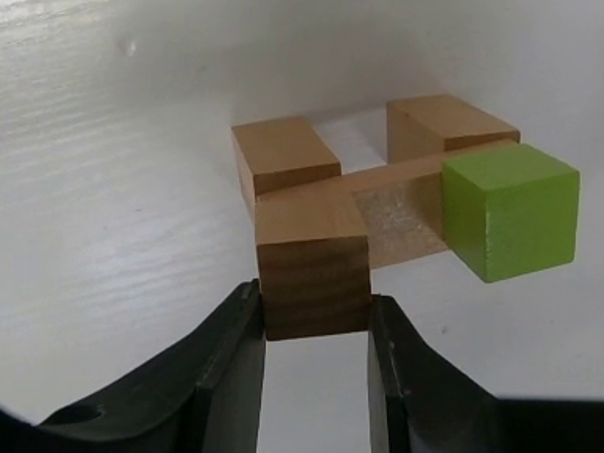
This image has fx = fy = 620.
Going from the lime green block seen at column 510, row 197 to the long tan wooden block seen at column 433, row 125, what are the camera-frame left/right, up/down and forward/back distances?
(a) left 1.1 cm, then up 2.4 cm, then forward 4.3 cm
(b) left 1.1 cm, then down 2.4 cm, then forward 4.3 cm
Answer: (a)
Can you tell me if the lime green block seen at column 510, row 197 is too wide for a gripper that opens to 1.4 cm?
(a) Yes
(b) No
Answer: (a)
